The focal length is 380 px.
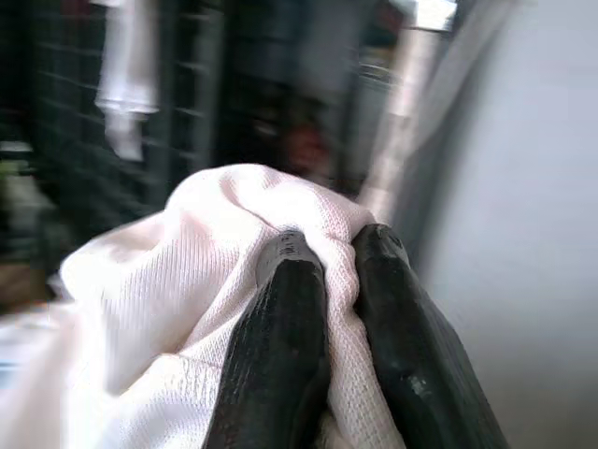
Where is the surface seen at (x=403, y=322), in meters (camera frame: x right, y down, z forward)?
(0.017, 0.016, 0.060)

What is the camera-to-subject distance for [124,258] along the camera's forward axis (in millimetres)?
108

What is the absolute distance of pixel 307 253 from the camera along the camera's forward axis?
78mm

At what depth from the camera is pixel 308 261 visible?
72 millimetres

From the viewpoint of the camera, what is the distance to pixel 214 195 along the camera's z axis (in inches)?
4.28

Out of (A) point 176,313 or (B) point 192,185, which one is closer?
(A) point 176,313

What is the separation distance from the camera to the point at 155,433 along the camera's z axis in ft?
0.26

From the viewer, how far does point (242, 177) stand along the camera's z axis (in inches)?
4.35

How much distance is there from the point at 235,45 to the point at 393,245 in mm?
894

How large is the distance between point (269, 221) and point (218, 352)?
0.115ft

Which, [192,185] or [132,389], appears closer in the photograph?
[132,389]

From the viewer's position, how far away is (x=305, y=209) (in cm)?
9.2

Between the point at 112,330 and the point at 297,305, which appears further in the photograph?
the point at 112,330

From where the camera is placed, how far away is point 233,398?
55 millimetres

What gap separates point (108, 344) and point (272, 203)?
51 mm

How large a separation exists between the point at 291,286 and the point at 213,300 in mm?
35

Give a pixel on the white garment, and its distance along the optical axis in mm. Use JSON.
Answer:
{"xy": [188, 308], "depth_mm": 92}

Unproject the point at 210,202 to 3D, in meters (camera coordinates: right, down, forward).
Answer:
(-0.025, -0.005, 0.107)
